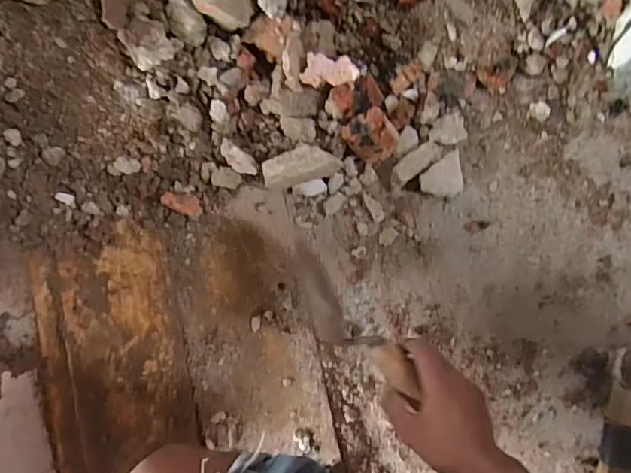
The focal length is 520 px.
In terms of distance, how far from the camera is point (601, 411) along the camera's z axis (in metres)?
0.566

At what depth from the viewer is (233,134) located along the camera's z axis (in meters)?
0.611

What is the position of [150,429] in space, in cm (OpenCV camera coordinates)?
(-19.4, 22.7, 61.2)

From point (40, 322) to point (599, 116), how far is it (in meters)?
0.714

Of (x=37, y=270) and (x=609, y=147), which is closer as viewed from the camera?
(x=609, y=147)

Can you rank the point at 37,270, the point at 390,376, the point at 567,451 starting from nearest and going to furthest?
the point at 390,376, the point at 567,451, the point at 37,270

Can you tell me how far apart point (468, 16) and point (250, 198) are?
32.9 centimetres

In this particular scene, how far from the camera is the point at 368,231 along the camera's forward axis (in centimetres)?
61.8

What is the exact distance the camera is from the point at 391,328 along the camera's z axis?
1.987 feet

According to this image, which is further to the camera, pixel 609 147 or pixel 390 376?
pixel 609 147

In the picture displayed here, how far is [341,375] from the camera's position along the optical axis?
1.981 feet

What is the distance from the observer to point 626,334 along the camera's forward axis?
57.4cm

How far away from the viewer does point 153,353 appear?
61.7 centimetres

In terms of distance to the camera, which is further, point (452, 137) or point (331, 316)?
point (452, 137)

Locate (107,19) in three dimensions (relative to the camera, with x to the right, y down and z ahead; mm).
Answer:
(-208, -217, 521)

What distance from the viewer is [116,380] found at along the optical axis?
622 millimetres

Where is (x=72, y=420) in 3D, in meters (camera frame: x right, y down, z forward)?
(-0.294, 0.223, 0.629)

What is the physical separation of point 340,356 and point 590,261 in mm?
302

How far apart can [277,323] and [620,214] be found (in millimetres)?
407

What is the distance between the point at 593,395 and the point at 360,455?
265 mm

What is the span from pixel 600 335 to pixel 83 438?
0.610 m

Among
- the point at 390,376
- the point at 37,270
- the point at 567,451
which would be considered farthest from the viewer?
the point at 37,270

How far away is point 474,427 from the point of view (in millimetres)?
471
